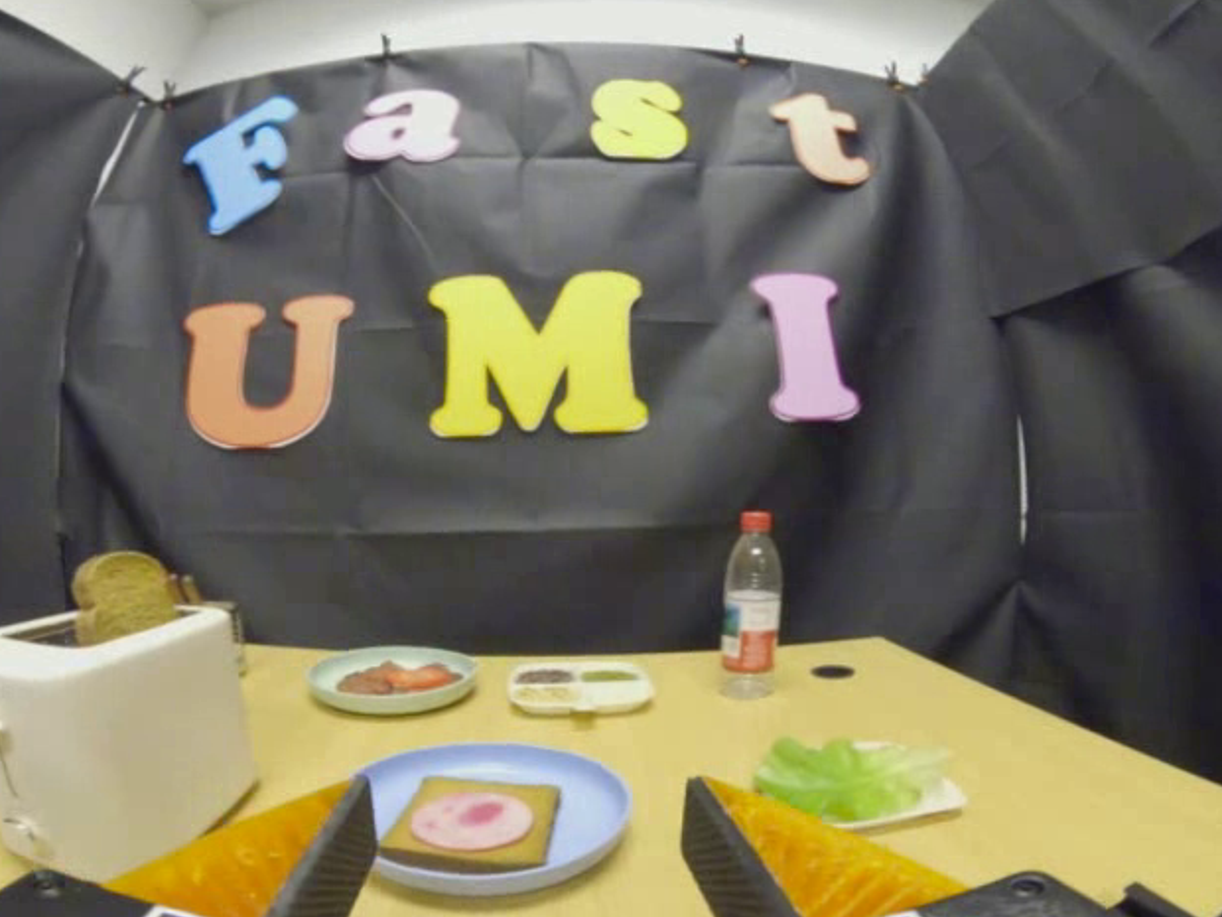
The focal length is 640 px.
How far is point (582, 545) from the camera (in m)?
1.01
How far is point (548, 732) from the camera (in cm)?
58.5
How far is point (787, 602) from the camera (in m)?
1.03
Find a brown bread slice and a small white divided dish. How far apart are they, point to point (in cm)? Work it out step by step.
Brown bread slice: pixel (125, 592), depth ~ 33.9 cm
Small white divided dish: pixel (580, 689), depth ~ 69.0 cm
Offset in the image plane ~ 35.2 cm
Depth offset = 69.0 - 33.9 = 35.1 cm
Total distance = sqrt(offset in the image plane**2 + depth offset**2) = sqrt(35.2**2 + 35.1**2) = 49.7 cm
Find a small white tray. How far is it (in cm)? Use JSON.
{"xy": [929, 805], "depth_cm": 34.3}
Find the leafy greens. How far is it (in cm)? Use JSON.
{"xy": [848, 775], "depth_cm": 39.4}
